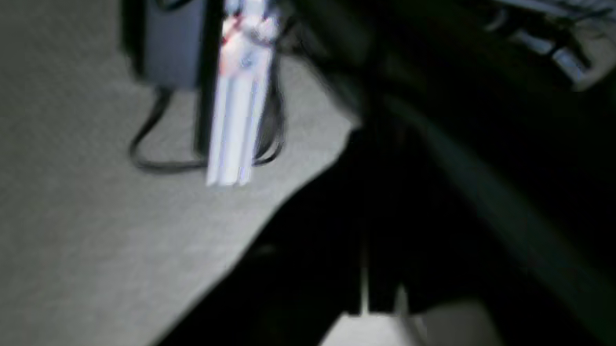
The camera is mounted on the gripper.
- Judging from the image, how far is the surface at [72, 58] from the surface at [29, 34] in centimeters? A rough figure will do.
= 5
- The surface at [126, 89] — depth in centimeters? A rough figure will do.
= 69
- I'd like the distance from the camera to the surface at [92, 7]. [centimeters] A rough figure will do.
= 62
